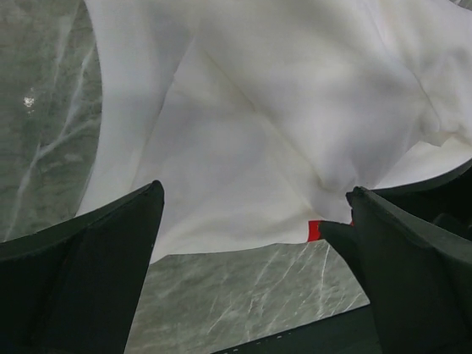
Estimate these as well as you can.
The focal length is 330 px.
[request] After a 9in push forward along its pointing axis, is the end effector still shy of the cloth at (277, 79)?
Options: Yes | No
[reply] No
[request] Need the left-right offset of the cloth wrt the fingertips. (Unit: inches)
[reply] right 0.4in
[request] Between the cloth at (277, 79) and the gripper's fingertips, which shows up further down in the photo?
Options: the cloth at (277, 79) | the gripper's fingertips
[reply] the gripper's fingertips
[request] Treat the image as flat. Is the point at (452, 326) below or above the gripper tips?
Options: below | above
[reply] below
